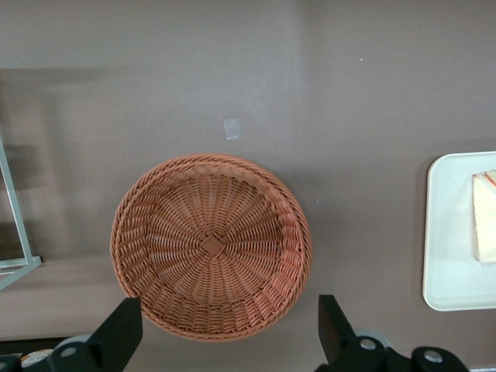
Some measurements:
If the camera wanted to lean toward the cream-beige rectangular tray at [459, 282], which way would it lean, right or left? right
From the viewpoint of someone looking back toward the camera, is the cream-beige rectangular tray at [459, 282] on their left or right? left
